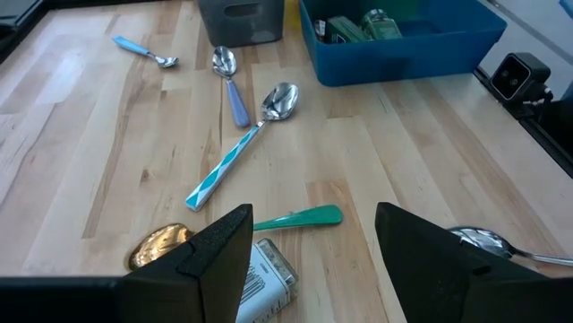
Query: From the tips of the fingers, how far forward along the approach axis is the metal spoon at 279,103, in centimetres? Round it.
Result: 27 centimetres
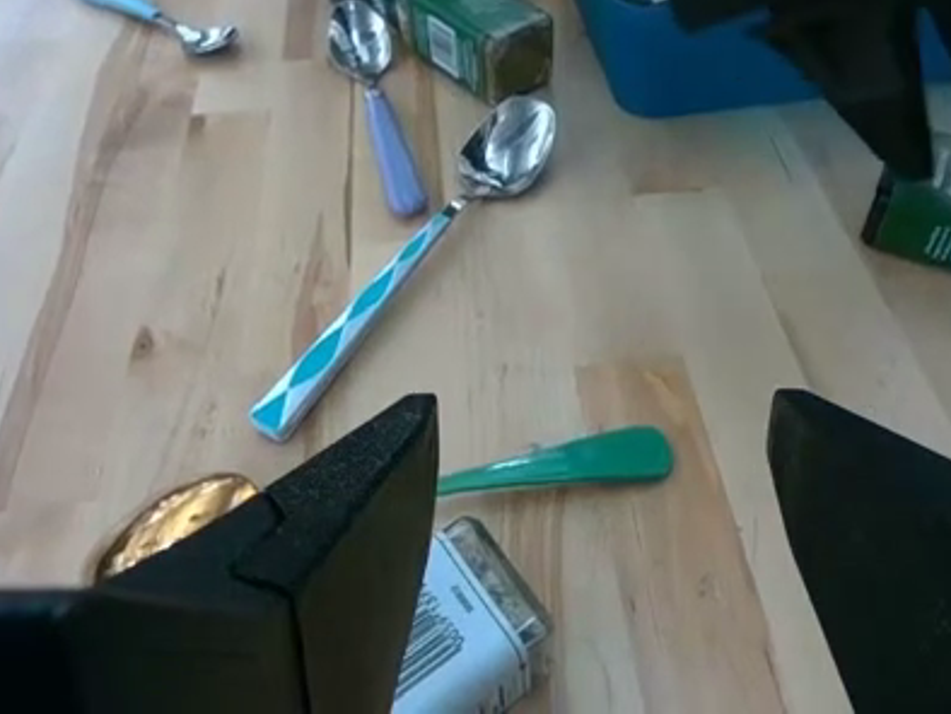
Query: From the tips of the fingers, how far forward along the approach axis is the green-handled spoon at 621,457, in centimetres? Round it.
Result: 14 centimetres
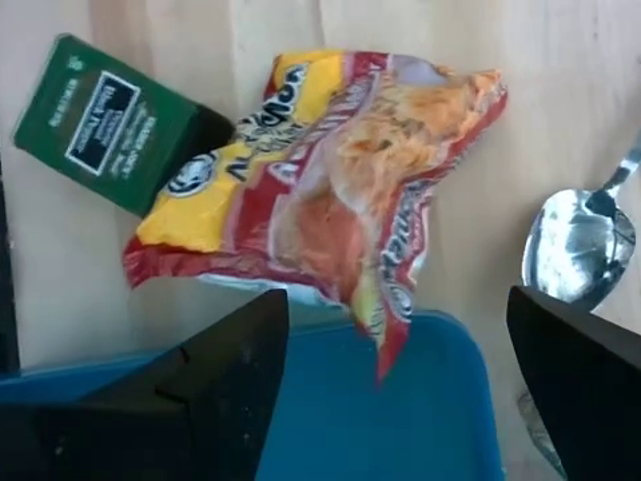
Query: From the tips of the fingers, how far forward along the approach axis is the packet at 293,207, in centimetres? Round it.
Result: 3 centimetres
